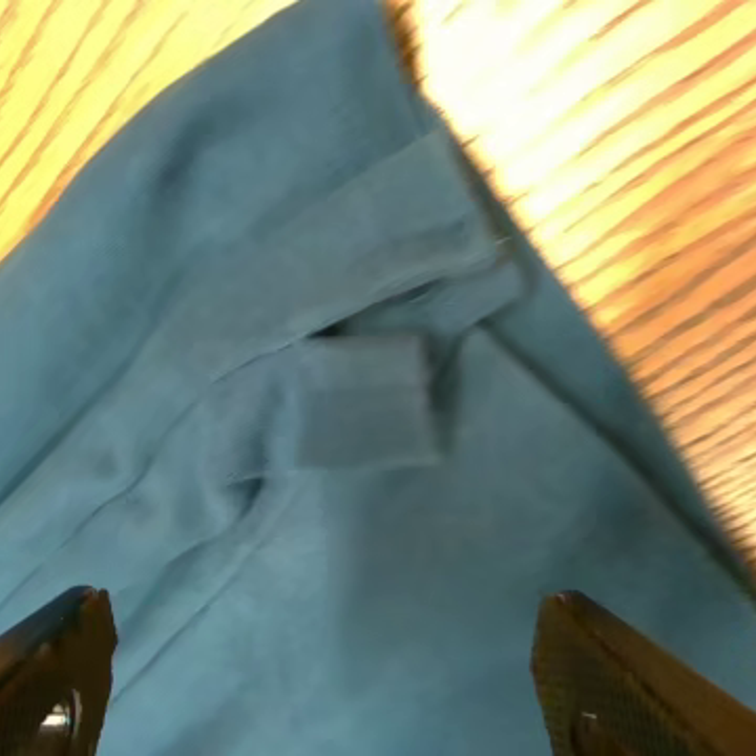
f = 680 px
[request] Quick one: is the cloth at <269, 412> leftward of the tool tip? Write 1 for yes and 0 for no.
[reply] 1
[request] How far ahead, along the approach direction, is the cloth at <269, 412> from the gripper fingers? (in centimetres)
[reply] 8
